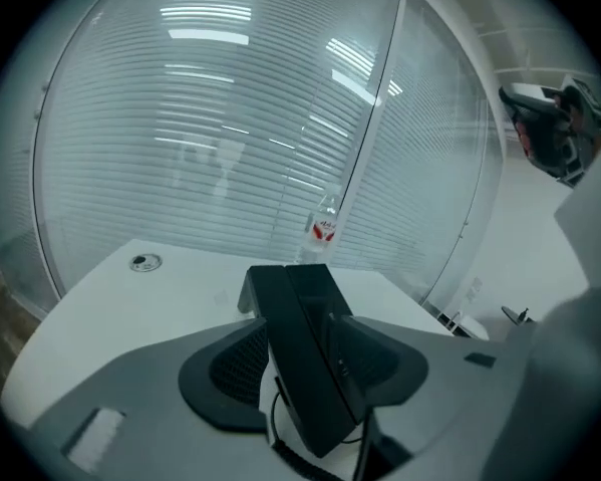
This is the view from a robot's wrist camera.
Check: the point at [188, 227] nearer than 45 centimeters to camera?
Yes
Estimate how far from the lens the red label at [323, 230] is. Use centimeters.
The depth is 29.7 centimeters.
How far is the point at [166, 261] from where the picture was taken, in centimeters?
I'd estimate 25.7 centimeters.
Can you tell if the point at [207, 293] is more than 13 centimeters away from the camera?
Yes
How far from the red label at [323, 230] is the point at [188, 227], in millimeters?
About 332 millimeters apart.
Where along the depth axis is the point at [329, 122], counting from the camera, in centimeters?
It's roughly 34.4 centimeters from the lens.
